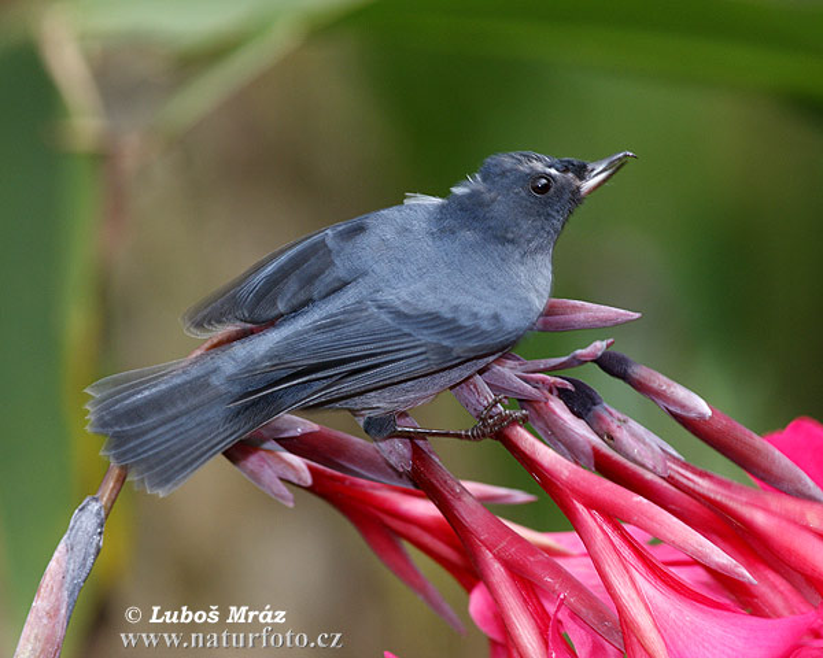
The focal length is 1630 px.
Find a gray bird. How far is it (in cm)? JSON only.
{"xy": [355, 317], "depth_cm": 28.1}
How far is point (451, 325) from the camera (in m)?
0.281
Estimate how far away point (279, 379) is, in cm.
27.7
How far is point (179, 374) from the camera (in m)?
0.277
